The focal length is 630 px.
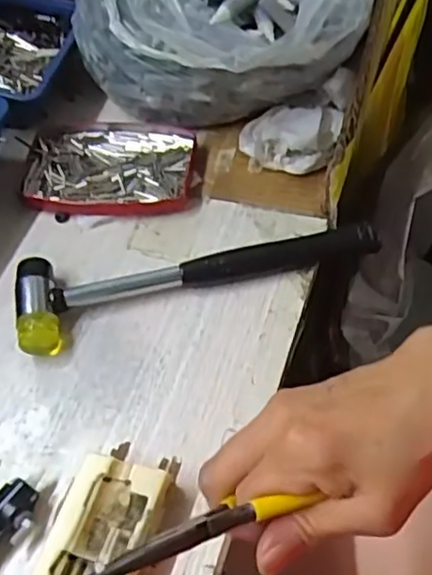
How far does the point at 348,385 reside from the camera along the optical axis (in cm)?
25.8

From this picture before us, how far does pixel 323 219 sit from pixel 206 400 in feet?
0.50

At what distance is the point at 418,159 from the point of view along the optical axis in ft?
1.97

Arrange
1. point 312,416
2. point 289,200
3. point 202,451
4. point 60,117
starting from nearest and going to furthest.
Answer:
point 312,416, point 202,451, point 289,200, point 60,117

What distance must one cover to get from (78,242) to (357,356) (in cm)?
35.6

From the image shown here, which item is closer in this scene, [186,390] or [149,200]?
[186,390]

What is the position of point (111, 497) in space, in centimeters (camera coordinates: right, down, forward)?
(-5.2, 10.7, 32.6)

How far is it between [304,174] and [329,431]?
26.5 centimetres

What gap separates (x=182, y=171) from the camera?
47.2cm

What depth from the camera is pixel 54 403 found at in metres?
0.38

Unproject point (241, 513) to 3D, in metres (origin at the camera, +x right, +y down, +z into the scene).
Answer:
(0.010, 0.086, 0.237)

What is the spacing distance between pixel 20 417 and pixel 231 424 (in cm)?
12.2

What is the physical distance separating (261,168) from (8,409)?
0.24 metres

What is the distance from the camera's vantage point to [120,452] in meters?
0.36

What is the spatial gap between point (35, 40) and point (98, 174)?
14.0cm

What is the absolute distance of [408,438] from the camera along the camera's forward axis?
231 mm

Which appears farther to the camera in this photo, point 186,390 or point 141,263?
point 141,263

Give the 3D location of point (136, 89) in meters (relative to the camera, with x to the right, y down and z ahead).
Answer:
(-0.056, -0.144, 0.475)

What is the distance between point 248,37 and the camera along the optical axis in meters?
0.40

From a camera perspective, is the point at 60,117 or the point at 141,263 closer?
the point at 141,263

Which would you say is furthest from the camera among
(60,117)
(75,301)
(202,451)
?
(60,117)

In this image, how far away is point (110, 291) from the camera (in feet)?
1.33

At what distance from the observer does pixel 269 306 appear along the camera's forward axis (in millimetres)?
402
